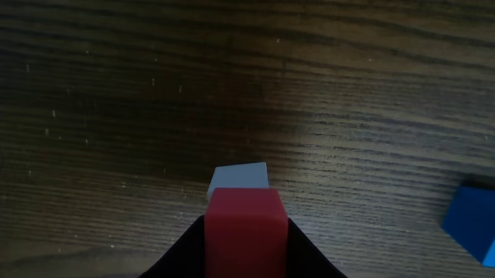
Can you tell me the distance from the gripper's fingers to the red cube at (247, 227) (centimeters)? 1.9 cm.
Where do I need to move, side to side and up and down, to be pointing at the pale grey cube at (240, 177) (centimeters)? 0.3 cm to the left, then 0.5 cm up.
How far is the pale grey cube at (240, 177) in front of your fingers, counting only the direction they point (centimeters)? 2.9 cm.
